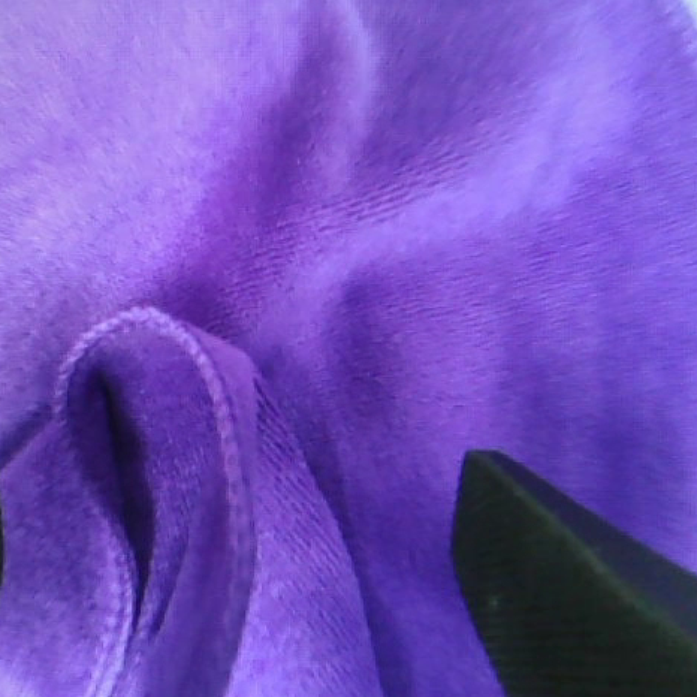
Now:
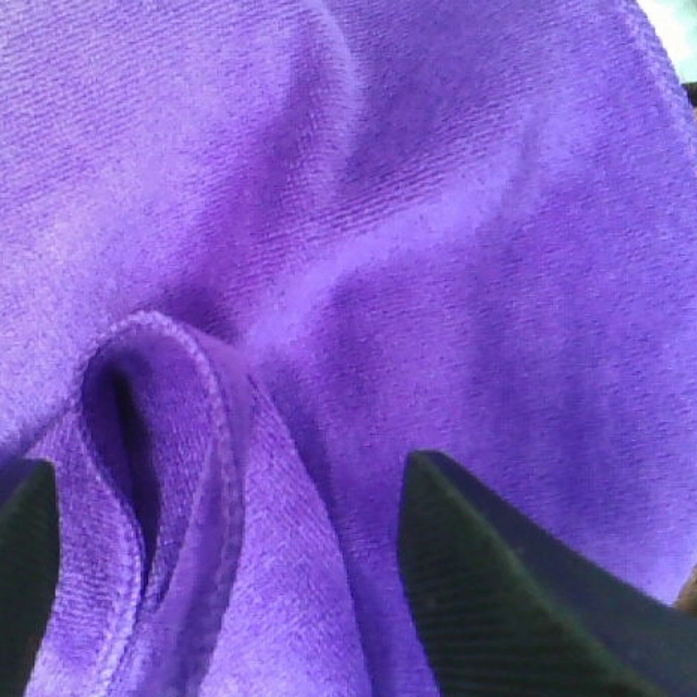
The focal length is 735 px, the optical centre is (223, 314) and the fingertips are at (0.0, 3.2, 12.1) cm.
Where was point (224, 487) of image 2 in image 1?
[231, 510]
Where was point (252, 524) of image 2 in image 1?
[257, 546]
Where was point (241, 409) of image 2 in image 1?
[247, 417]
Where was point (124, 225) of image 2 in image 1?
[116, 212]
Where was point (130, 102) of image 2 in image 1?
[124, 76]
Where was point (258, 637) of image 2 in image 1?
[263, 675]
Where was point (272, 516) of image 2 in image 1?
[280, 537]
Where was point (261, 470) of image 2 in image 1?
[267, 485]
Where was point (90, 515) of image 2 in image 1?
[76, 536]
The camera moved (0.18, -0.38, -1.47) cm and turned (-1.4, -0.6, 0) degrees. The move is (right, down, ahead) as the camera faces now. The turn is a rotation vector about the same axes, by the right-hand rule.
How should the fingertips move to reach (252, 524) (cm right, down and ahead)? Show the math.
In image 1: (257, 546)
Lens distortion: small, but the shift is too small to rely on once the turn is undone
Depth ≈ 14.8 cm
Right of the camera = (x - centre x) · depth / focal length = (252 - 223) · 14.8 / 735 = 0.6 cm
Down from the camera = (y - centre y) · depth / focal length = (524 - 314) · 14.8 / 735 = 4.2 cm
Offset = (right, down, depth) - fingertips = (0.6, 4.2, 14.8) - (0.0, 3.2, 12.1) = (0.6, 1.0, 2.7) cm
Between the fingers? no
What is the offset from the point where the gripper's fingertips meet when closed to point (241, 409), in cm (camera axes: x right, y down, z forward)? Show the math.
In image 1: (247, 417)
Lens distortion: small
With the camera's turn undone = (247, 417) rotated by (1.4, 0.6, 0) degrees = (255, 399)
Shift in x = 255 - 241 = 14 px
Pixels from centre = 255 - 223 = 32 px
Depth = (focal length · move right - pixels from centre · move ahead) / shift = (735 · 0.18 - 32 · (-1.47)) / 14 = (132.3 - (-47.04)) / 14 = 179.34 / 14 = 12.8 cm
Right of the camera = (x - centre x) · depth / focal length = (241 - 223) · 12.8 / 735 = 0.3 cm
Down from the camera = (y - centre y) · depth / focal length = (409 - 314) · 12.8 / 735 = 1.7 cm
Offset = (right, down, depth) - fingertips = (0.3, 1.7, 12.8) - (0.0, 3.2, 12.1) = (0.3, -1.5, 0.7) cm
Between the fingers? maybe
